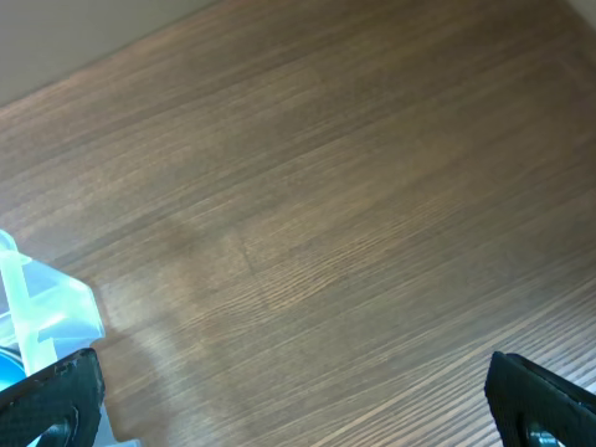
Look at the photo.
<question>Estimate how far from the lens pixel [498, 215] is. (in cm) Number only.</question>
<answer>41.9</answer>
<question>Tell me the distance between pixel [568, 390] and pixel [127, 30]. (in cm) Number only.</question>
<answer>57.3</answer>
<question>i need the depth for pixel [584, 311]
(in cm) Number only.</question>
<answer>38.4</answer>
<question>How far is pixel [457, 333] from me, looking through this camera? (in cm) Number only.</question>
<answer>38.8</answer>
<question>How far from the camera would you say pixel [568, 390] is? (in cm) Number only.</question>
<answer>7.0</answer>
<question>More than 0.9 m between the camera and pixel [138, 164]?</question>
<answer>No.</answer>
